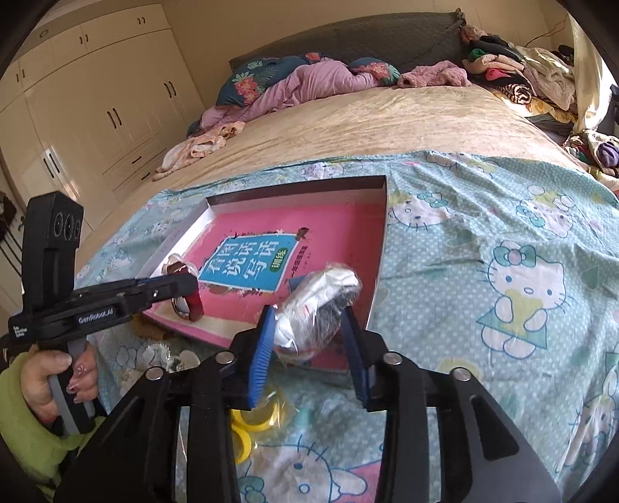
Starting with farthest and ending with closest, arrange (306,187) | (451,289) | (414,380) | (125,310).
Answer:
(306,187) > (451,289) > (125,310) > (414,380)

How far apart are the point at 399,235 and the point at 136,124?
8.589ft

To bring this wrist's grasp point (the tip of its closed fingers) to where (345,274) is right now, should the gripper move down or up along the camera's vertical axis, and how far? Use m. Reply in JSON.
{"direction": "up", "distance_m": 0.023}

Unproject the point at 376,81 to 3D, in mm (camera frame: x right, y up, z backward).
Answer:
(410, 1027, -1091)

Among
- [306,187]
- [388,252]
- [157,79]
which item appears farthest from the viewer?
[157,79]

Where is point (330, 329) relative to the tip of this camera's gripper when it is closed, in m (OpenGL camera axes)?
(0.012, -0.008, -0.005)

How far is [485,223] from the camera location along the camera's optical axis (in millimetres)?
201

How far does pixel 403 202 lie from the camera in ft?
0.893

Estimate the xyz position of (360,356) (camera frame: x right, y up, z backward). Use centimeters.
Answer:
(2.0, -3.8, -8.1)

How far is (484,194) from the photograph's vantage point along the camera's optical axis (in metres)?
0.233

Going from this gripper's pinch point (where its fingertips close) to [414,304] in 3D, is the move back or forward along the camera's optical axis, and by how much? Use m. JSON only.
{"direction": "forward", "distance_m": 0.044}

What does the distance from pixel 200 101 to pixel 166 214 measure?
2.730 meters

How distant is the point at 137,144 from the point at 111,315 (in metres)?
2.519

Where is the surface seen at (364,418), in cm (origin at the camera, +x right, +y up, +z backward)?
(3.8, -10.9, -12.7)

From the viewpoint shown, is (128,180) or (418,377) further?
(128,180)

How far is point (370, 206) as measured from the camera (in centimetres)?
28.0

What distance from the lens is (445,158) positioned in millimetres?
307

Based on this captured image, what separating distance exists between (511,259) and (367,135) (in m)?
0.448

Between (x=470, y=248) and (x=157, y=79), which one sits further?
(x=157, y=79)

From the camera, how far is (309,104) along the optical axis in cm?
112.8

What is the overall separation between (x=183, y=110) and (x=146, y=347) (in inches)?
113.87

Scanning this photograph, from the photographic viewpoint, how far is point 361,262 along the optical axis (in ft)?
0.729

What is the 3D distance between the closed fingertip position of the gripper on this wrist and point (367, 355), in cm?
5.3

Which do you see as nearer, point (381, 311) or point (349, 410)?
point (349, 410)

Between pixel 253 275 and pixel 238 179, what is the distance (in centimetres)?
32.3

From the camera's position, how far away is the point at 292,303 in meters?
0.136

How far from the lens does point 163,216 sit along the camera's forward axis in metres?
0.500
